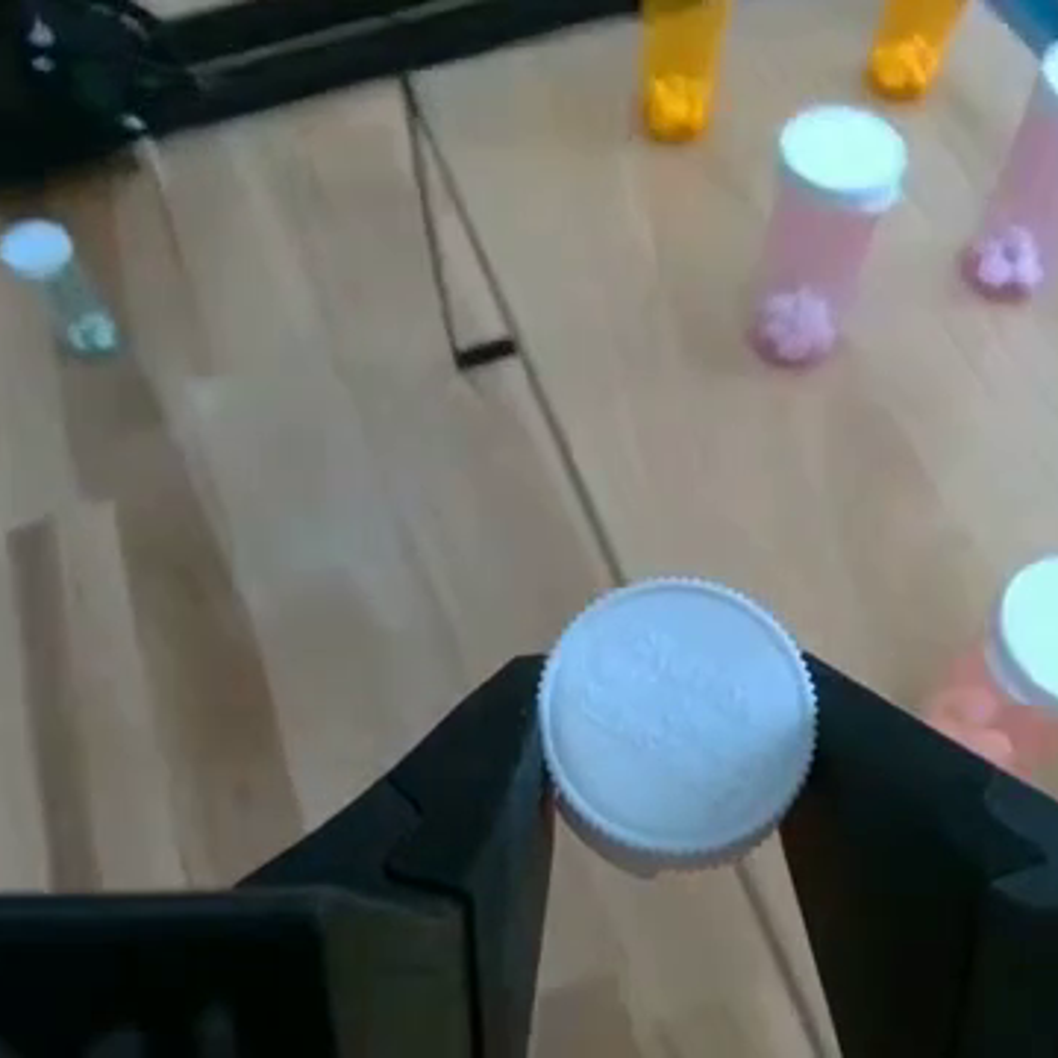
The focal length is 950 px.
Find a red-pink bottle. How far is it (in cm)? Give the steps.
Pixel: (677, 724)
Edge pixels: (661, 579), (695, 868)
Size in pixels = √((695 − 661)² + (868 − 579)²) = 291 px
Real size ≈ 2.7 cm
Distance = focal length × real size / size in pixels = 950 × 2.7 / 291 = 8.8 cm
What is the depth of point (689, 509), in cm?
22.8
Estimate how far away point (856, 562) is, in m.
0.221
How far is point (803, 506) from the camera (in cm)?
22.9
